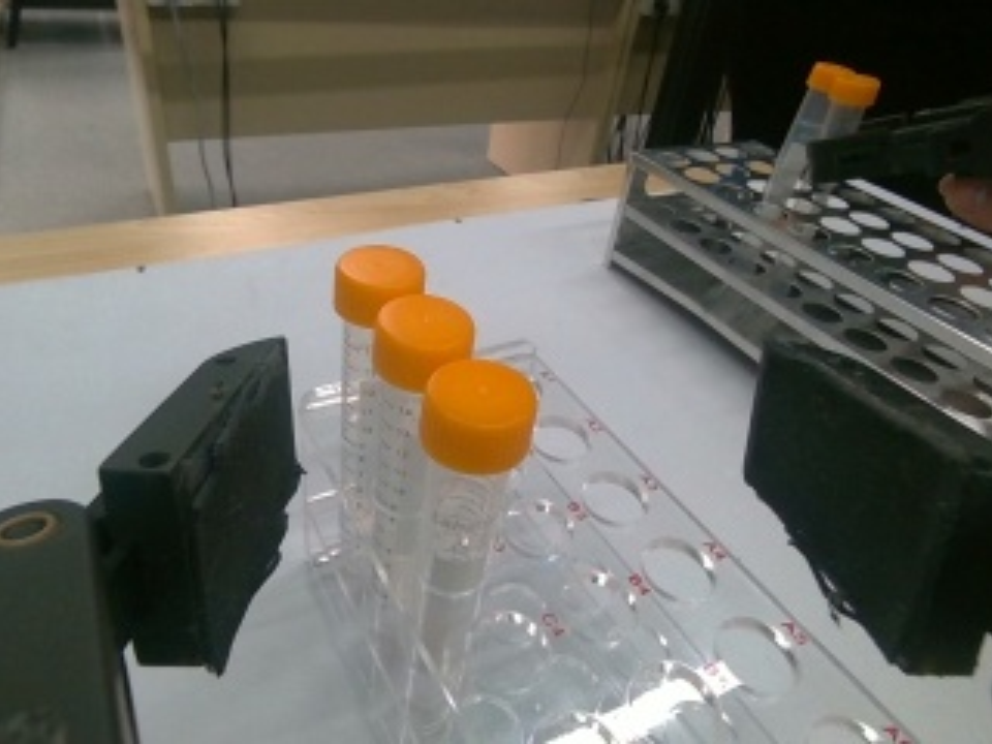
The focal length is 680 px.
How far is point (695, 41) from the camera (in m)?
1.391
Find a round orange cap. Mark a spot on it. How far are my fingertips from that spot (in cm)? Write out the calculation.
Where the fingertips would meet: at (512, 383), depth ≈ 11.2 cm
Round orange cap: at (423, 320), depth ≈ 13.7 cm
Forward = object depth − fingertip depth = 13.7 − 11.2 = 2.5 cm
Right of the fingertips ≈ -1.6 cm
Down from the fingertips ≈ -1.2 cm
Straight-line distance = √(forward² + right² + down²) = √(2.5² + (-1.6)² + (-1.2)²) = 3.2 cm
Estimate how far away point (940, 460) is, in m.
0.069
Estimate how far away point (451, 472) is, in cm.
12.1
